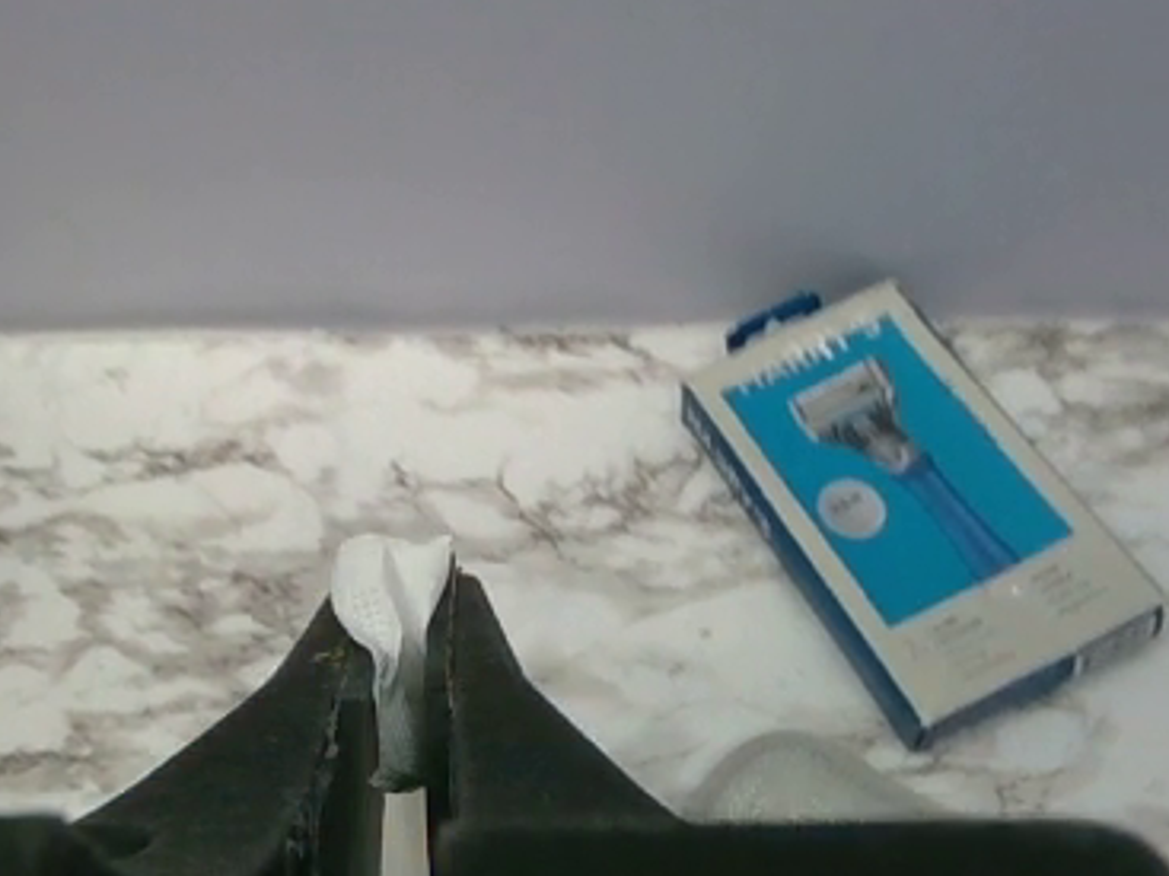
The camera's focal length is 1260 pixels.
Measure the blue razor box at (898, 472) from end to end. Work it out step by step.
Actual size ≈ 21.0 cm
Edges: (785, 306), (1047, 690)
Size in the image = sqrt((1047 - 785)^2 + (690 - 306)^2) = 465 px
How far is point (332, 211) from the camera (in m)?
0.599
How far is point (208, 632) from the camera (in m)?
0.583
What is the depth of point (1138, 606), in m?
0.490
